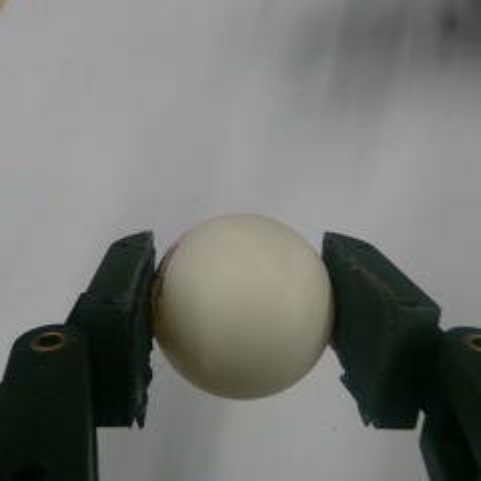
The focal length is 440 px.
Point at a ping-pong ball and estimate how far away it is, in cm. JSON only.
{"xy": [243, 299], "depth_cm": 8.0}
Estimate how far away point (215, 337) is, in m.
0.08
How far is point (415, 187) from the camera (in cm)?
28.1
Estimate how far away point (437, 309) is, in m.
0.07
